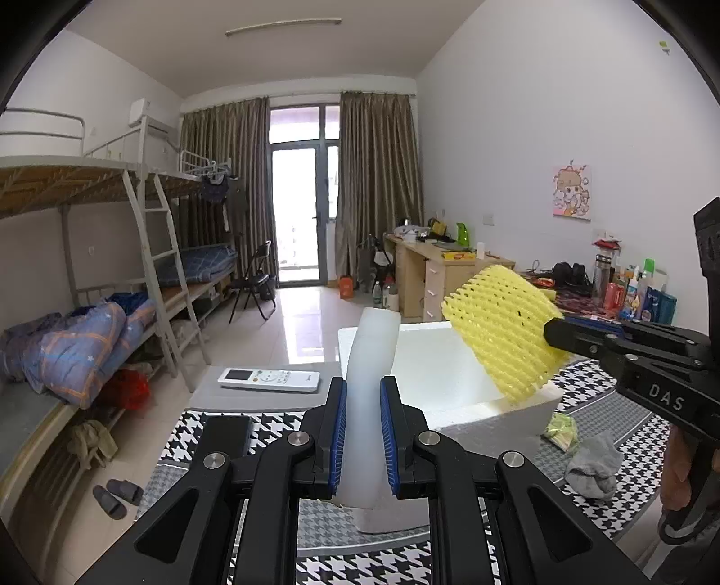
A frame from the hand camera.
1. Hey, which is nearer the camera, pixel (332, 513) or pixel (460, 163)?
The nearer one is pixel (332, 513).
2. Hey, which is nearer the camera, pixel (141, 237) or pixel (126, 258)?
The nearer one is pixel (141, 237).
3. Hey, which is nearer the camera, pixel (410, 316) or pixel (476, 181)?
The nearer one is pixel (476, 181).
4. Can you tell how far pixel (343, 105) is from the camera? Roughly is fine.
Around 295 cm.
